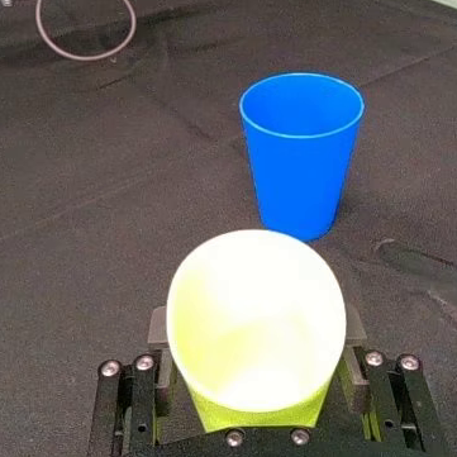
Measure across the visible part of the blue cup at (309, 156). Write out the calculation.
Real size ~ 5.5 cm
Opposite edges: (245, 139), (347, 166)
Size in the image = sqrt((347 - 245)**2 + (166 - 139)**2) = 106 px
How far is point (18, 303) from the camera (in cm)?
27.1
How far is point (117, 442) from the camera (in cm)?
13.7
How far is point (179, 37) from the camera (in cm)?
53.2
